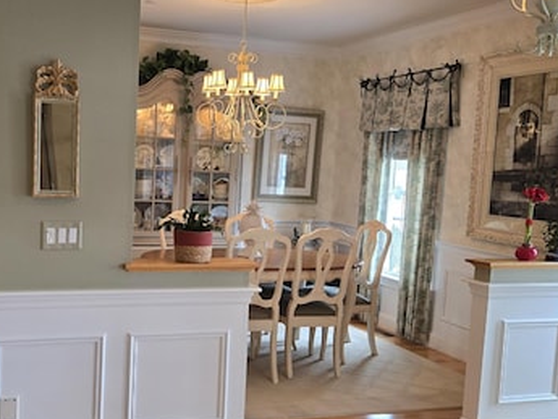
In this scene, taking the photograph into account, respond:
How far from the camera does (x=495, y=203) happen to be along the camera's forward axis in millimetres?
5182

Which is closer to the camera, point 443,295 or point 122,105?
point 122,105

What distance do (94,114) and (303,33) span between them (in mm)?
3828

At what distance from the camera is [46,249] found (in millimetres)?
2659

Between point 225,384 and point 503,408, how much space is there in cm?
166

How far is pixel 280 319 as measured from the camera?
187 inches

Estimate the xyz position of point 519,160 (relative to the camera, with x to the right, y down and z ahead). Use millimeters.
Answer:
(1708, -347, 4981)

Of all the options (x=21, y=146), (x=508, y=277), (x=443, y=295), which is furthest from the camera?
(x=443, y=295)

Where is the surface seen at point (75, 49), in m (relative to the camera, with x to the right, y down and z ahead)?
(-0.86, -0.68, 2.66)

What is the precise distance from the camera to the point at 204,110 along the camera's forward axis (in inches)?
239

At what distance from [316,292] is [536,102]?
2035 mm

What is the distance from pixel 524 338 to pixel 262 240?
1.66 metres

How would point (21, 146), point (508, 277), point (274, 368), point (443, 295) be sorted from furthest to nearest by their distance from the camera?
1. point (443, 295)
2. point (274, 368)
3. point (508, 277)
4. point (21, 146)

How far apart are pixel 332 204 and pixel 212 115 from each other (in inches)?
69.8

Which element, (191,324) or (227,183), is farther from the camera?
(227,183)

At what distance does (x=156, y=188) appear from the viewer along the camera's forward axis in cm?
600

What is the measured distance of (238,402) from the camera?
311 cm

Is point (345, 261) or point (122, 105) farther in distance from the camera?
point (345, 261)

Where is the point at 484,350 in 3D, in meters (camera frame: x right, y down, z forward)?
(1.10, 0.77, 3.72)

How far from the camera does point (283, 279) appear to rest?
4571mm

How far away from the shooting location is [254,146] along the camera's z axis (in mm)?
6570

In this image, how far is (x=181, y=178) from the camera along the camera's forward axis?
238 inches

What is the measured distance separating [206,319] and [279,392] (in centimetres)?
158
